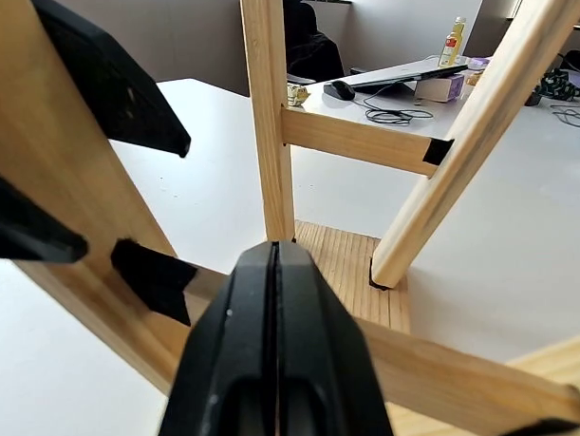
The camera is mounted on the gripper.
In this image, the depth of the low crossbar seen at <445, 367> is roughly 0.095 m.
Relative to the camera, point <140, 239> sits at a depth of 0.119 m.
The estimated depth of point <457, 358> from the camera is 0.098 m.
As the crow flies, point <46, 407> to the low crossbar seen at <445, 367> is 0.229 m.
The distance from the camera to point <123, 225> is 0.111 m.
